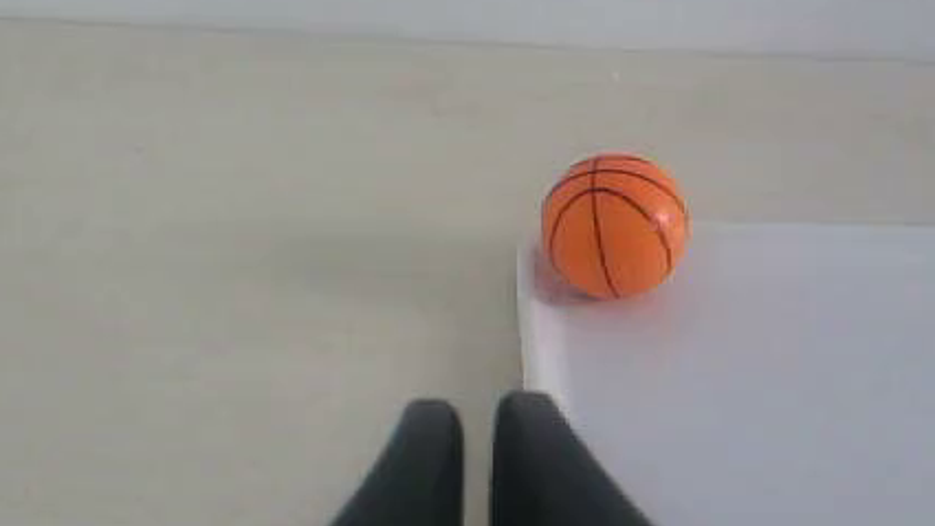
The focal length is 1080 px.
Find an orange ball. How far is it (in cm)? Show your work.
Pixel: (614, 223)
Edge pixels: (540, 227), (689, 227)
Size in the image = 689 - 540 = 149 px
Real size: about 6.0 cm
Distance = focal length * real size / size in the image = 1080 * 6.0 / 149 = 43.5 cm
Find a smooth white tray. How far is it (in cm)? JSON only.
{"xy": [922, 461], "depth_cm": 38.1}
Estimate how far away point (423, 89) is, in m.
0.619
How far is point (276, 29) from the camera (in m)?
0.672
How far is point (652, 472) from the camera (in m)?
0.373
